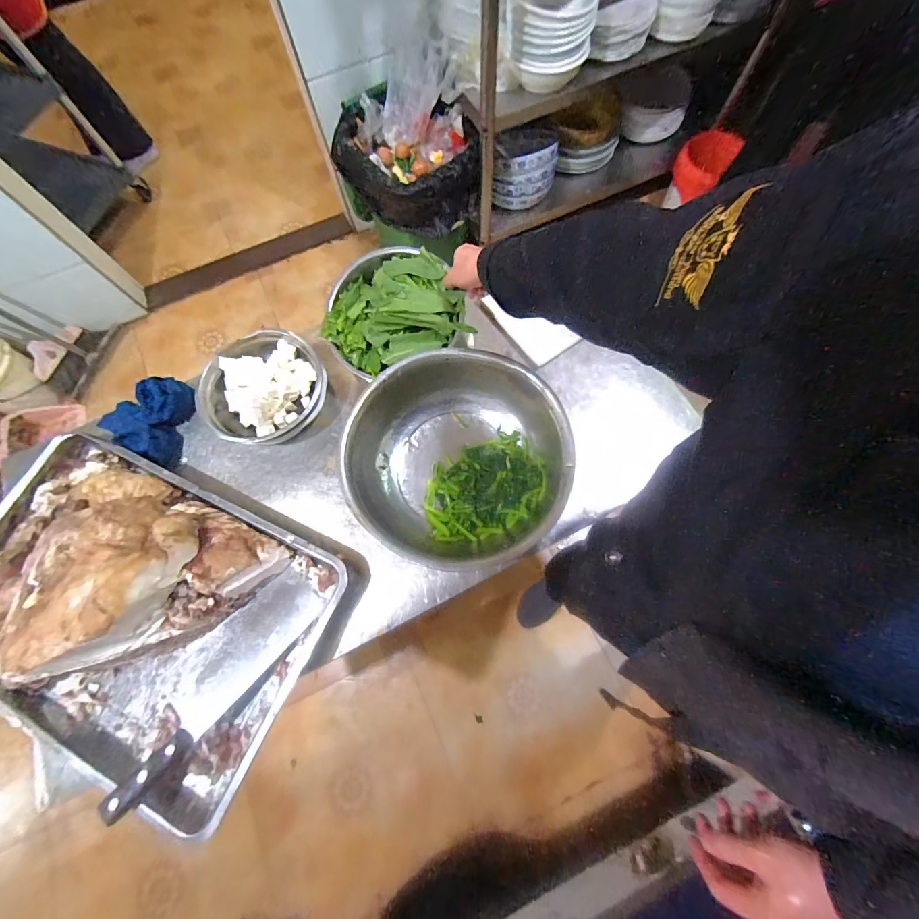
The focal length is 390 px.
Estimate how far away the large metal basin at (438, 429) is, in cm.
63.3
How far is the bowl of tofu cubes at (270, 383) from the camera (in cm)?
71.5
